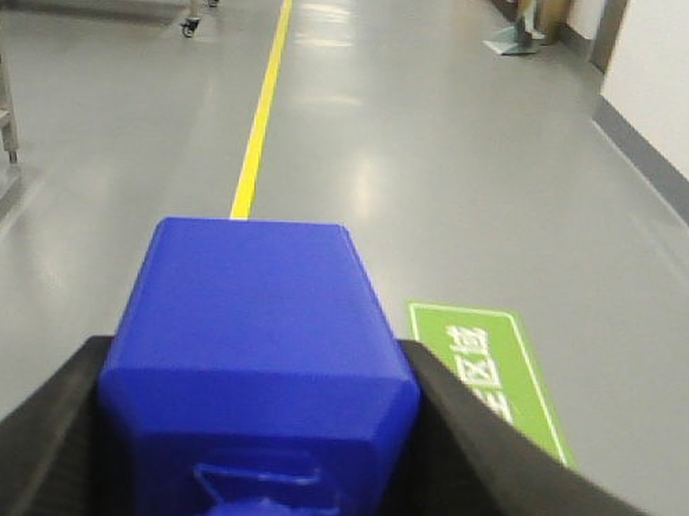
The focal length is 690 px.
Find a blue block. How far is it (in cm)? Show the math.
Location: (260, 384)
Edge pixels: (100, 407), (405, 364)
Span in pixels = √((405 - 100)² + (407 - 364)²) = 308 px
Actual span ≈ 4.5 cm
Distance = focal length · actual span / span in pixels = 690 · 4.5 / 308 = 10.1 cm
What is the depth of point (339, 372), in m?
0.104
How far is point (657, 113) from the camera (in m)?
2.544
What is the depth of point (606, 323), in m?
1.798
